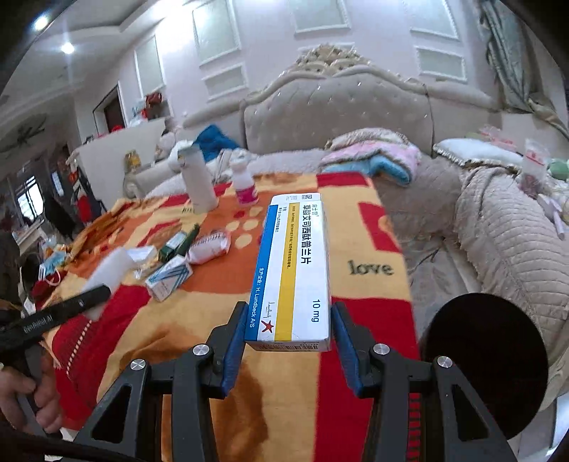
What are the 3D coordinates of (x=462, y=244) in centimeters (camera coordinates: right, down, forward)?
(87.7, -3.9, 82.8)

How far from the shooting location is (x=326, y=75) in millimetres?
1250

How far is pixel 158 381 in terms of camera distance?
61mm

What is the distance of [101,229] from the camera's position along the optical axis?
56.6cm

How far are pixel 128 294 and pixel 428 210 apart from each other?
3.961 feet

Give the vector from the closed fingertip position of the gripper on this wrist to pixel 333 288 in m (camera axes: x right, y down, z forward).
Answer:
(0.052, 0.003, 0.112)

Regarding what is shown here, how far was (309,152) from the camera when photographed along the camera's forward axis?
4.489ft

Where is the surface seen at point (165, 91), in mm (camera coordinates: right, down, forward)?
(-1339, -1793, 1672)

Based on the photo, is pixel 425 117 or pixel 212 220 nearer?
pixel 212 220

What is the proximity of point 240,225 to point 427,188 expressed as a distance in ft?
3.104

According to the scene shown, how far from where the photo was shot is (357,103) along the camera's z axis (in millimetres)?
1206

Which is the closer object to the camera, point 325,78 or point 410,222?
point 410,222

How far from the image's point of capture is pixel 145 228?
52.9cm

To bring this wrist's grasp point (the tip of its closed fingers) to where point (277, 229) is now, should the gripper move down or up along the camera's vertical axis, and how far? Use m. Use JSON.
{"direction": "up", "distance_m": 0.052}

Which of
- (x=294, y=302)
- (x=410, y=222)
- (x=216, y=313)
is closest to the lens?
(x=294, y=302)

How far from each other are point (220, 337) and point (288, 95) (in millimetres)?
1738

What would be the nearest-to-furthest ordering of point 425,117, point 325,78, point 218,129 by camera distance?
point 425,117 < point 325,78 < point 218,129

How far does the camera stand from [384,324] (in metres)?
0.192

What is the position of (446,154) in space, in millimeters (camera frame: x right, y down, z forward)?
(1070, -659, 1065)

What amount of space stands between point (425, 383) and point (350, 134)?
1.252 meters

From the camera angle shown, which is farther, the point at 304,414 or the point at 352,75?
the point at 352,75

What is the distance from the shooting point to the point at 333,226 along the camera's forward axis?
34.6cm

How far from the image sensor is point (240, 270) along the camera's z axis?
300 millimetres

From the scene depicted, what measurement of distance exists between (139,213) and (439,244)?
1.416 meters

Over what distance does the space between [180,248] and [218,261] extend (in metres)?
0.070

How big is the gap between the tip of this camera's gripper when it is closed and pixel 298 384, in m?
0.077

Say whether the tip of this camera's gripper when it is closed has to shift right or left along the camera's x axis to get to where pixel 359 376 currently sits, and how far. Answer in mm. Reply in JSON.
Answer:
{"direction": "right", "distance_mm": 25}
